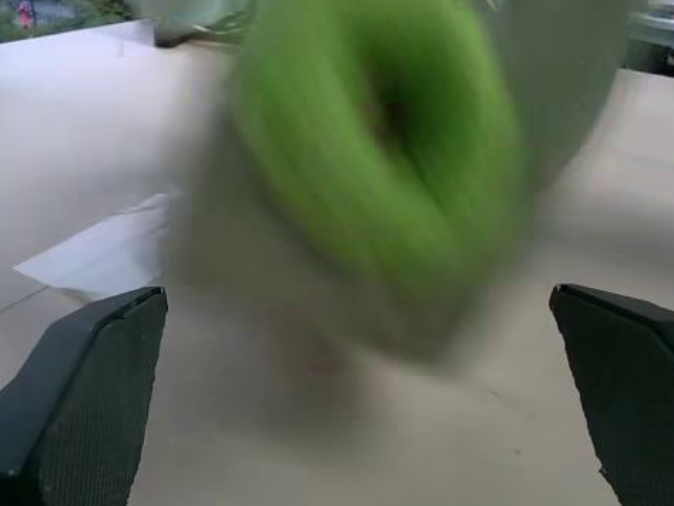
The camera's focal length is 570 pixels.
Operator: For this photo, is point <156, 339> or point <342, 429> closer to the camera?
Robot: point <156, 339>
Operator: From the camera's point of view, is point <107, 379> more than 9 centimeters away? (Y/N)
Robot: N
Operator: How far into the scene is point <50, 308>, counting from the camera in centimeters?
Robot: 22.4
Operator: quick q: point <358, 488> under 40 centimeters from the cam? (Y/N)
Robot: Y
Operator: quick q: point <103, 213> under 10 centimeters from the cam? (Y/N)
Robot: N
